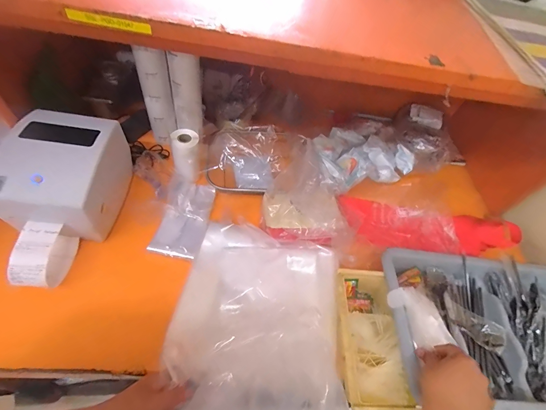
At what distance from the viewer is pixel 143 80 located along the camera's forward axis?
648 millimetres

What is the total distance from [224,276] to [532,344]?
0.63 meters

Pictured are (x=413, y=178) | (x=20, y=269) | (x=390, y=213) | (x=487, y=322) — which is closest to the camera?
(x=20, y=269)

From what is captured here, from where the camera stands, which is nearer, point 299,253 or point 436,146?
point 299,253

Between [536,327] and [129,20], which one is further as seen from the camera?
[536,327]

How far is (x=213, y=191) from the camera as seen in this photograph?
2.273 ft

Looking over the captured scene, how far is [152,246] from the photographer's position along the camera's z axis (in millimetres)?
599

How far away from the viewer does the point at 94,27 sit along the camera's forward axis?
396 mm

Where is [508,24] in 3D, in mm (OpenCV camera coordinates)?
(520, -397, 619)

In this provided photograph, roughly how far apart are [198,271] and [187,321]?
9.4 cm

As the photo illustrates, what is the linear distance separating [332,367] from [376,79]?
20.13 inches

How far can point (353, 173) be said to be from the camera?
0.75m

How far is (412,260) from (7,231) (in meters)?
0.85

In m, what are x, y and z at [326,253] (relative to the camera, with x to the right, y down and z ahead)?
(0.119, 0.106, 0.619)

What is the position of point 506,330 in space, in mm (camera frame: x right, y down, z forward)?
(450, 242, 540)

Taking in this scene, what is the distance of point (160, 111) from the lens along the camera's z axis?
27.38 inches

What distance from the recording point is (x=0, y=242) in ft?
1.83

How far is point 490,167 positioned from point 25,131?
3.939ft

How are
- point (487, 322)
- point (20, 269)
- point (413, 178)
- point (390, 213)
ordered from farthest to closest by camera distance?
point (413, 178), point (390, 213), point (487, 322), point (20, 269)

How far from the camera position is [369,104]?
1079 mm

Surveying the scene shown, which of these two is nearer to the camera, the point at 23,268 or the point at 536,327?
the point at 23,268

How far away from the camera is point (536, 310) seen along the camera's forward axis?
0.57 m

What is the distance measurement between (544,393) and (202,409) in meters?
0.63
